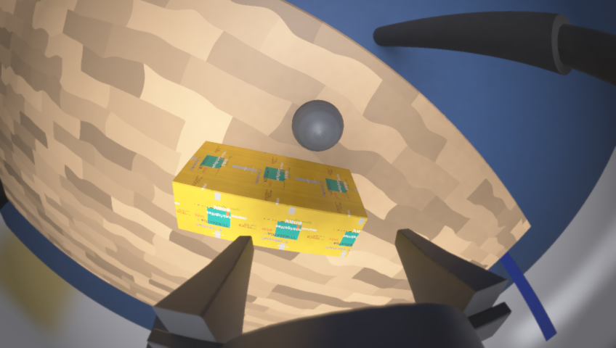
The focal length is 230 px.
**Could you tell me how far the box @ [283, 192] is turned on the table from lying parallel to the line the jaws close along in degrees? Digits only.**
15

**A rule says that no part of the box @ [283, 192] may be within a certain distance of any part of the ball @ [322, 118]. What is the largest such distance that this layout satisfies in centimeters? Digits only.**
2.2

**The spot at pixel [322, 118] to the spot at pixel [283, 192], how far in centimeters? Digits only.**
6.2

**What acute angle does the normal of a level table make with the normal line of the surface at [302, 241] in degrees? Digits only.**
0

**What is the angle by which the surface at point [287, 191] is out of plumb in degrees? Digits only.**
0

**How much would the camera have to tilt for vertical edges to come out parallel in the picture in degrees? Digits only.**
59

